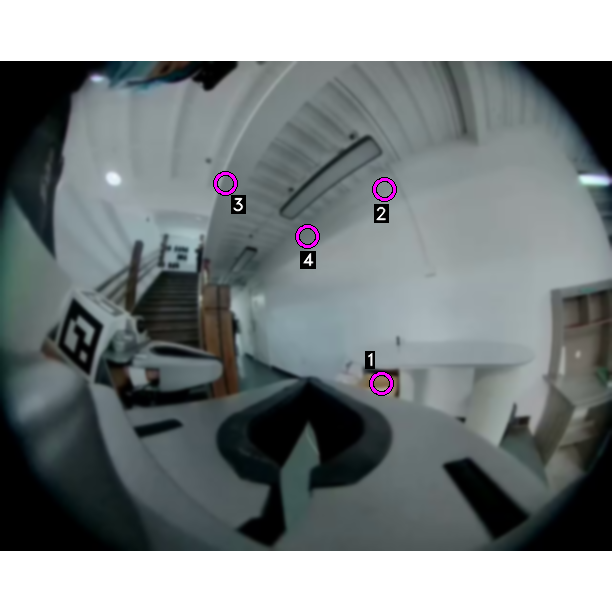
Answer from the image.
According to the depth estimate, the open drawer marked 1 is 848 mm from the camera.
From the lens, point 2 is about 1213 mm away.
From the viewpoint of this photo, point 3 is 1084 mm away.
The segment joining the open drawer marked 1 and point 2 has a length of 1867 mm.
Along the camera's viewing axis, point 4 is 2173 mm out.
